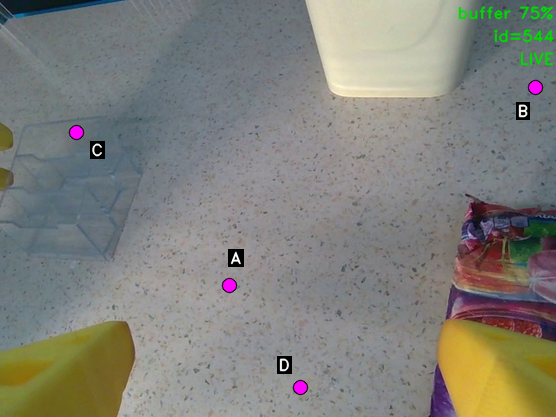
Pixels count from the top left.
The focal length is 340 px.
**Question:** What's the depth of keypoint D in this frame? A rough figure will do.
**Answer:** 22 centimetres

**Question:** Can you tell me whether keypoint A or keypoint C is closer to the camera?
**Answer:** keypoint A

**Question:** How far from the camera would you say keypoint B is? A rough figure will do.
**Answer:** 27 centimetres

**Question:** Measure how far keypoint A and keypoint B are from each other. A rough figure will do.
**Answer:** 29 centimetres

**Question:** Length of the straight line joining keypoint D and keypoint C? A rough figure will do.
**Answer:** 39 centimetres

